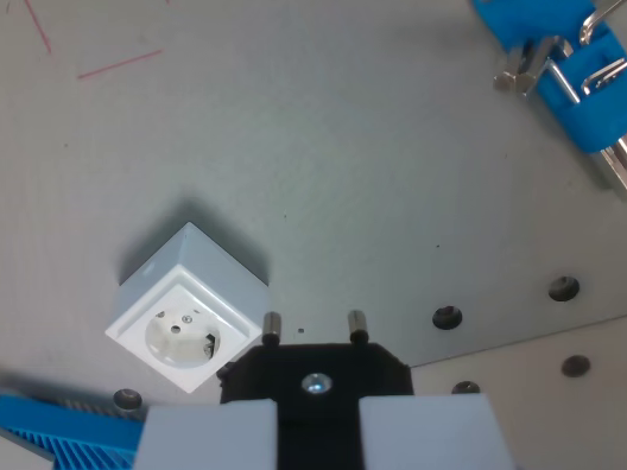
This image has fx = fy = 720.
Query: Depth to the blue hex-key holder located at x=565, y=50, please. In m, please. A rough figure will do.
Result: Seen from the camera, the blue hex-key holder located at x=565, y=50 lies at a depth of 0.35 meters.
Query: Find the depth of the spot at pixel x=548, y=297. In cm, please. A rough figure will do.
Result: From the viewpoint of this photo, the spot at pixel x=548, y=297 is 44 centimeters away.
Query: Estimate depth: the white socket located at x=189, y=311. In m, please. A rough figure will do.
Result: From the viewpoint of this photo, the white socket located at x=189, y=311 is 0.40 meters away.
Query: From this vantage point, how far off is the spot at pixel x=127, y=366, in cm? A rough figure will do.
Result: The distance from the camera to the spot at pixel x=127, y=366 is 45 centimeters.
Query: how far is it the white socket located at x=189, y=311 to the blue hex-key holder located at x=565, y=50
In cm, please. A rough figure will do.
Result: The direct distance between the white socket located at x=189, y=311 and the blue hex-key holder located at x=565, y=50 works out to 23 centimeters.
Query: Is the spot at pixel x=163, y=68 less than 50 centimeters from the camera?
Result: Yep.
